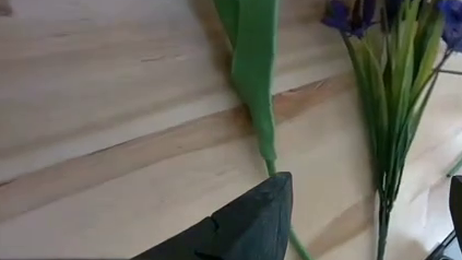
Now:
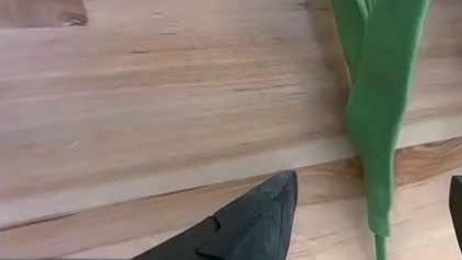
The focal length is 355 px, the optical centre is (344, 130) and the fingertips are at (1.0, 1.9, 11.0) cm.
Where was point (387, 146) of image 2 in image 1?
[266, 95]
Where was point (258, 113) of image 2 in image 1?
[163, 77]
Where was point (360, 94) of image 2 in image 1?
[241, 57]
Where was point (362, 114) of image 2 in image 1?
[244, 72]
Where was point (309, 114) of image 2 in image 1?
[202, 75]
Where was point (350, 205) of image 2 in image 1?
[244, 143]
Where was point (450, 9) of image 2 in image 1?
out of view
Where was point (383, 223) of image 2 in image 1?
[271, 150]
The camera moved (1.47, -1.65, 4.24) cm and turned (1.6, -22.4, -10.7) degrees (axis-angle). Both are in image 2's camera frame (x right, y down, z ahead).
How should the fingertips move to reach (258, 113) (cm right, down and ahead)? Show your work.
Match in image 1: (163, 77)
Lens distortion: small
With the camera's turn undone = (163, 77) rotated by (-1.6, 22.4, 10.7) degrees = (325, 75)
Disparity in x = 325 - 258 = 67 px
Pixels from centre = 325 - 344 = -19 px
Depth = (focal length * move right - pixels from centre * move ahead) / disparity = (355 * 1.47 - (-19) * 4.24) / 67 = (521.85 - (-80.56)) / 67 = 602.41 / 67 = 9.0 cm
Right of the camera = (x - centre x) * depth / focal length = (258 - 344) * 9.0 / 355 = -2.2 cm
Down from the camera = (y - centre y) * depth / focal length = (113 - 130) * 9.0 / 355 = -0.4 cm
Offset = (right, down, depth) - fingertips = (-2.2, -0.4, 9.0) - (1.0, 1.9, 11.0) = (-3.2, -2.3, -2.0) cm
Would the fingertips close on that exact spot? no
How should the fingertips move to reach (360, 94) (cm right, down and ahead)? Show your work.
Match in image 1: (241, 57)
Lens distortion: small
With the camera's turn undone = (241, 57) rotated by (-1.6, 22.4, 10.7) degrees = (396, 65)
Disparity in x = 396 - 360 = 36 px
Pixels from centre = 396 - 344 = 52 px
Depth = (focal length * move right - pixels from centre * move ahead) / disparity = (355 * 1.47 - 52 * 4.24) / 36 = (521.85 - 220.48) / 36 = 301.37 / 36 = 8.4 cm
Right of the camera = (x - centre x) * depth / focal length = (360 - 344) * 8.4 / 355 = 0.4 cm
Down from the camera = (y - centre y) * depth / focal length = (94 - 130) * 8.4 / 355 = -0.9 cm
Offset = (right, down, depth) - fingertips = (0.4, -0.9, 8.4) - (1.0, 1.9, 11.0) = (-0.6, -2.8, -2.6) cm
Would the fingertips close on that exact spot? no
